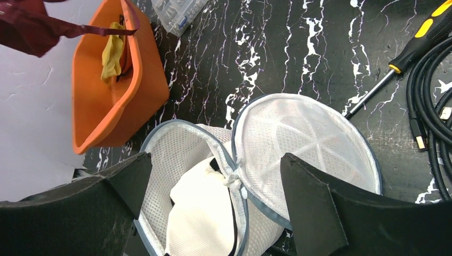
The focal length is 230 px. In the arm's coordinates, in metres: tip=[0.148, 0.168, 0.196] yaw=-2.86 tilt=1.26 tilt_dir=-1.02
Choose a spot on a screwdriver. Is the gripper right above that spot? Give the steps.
Screwdriver: at (434, 31)
Going straight down, the gripper lands at: (268, 168)
Error right in the image ≈ 0.141 m
Error up in the image ≈ 0.132 m
Image right, in the arm's axes = (cos(yaw), sin(yaw)) = (cos(-2.86), sin(-2.86)) = (-0.961, -0.278)
Image up, in the arm's axes = (-sin(yaw), cos(yaw)) = (0.278, -0.961)
Move = error right × image right + error up × image up = 0.141 × (-0.961, -0.278) + 0.132 × (0.278, -0.961) = (-0.099, -0.166) m
Goal = tip + move = (0.148, 0.168) + (-0.099, -0.166) = (0.049, 0.002) m
Distance to move = √((-0.099)² + (-0.166)²) = 0.193 m
Lined up (within 0.02 m)? 0.193 ≥ 0.02, so no
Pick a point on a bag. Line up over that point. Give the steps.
Bag: at (32, 30)
Going straight down, the gripper lands at: (268, 168)
Error right in the image ≈ -0.301 m
Error up in the image ≈ 0.215 m
Image right, in the arm's axes = (cos(yaw), sin(yaw)) = (cos(-2.86), sin(-2.86)) = (-0.961, -0.278)
Image up, in the arm's axes = (-sin(yaw), cos(yaw)) = (0.278, -0.961)
Move = error right × image right + error up × image up = -0.301 × (-0.961, -0.278) + 0.215 × (0.278, -0.961) = (0.349, -0.123) m
Goal = tip + move = (0.148, 0.168) + (0.349, -0.123) = (0.497, 0.045) m
Distance to move = √(0.349² + (-0.123)²) = 0.370 m
Lined up to begin with (within 0.02 m)? 0.370 ≥ 0.02, so no
